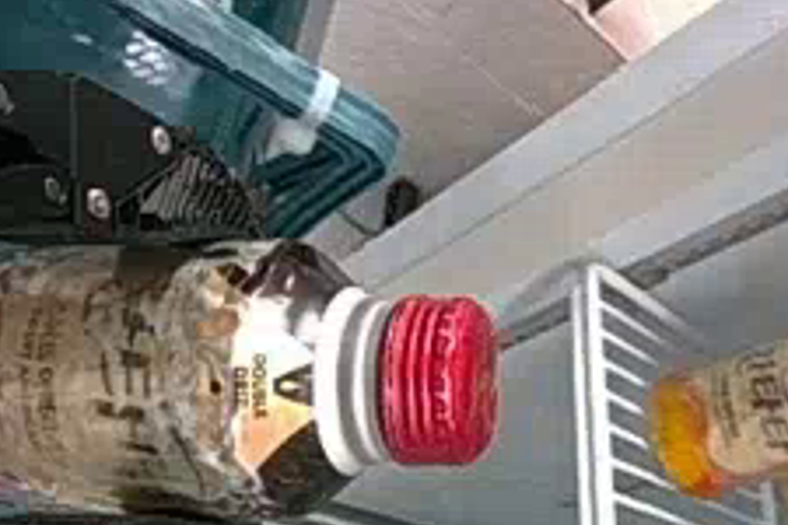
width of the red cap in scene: 27 mm
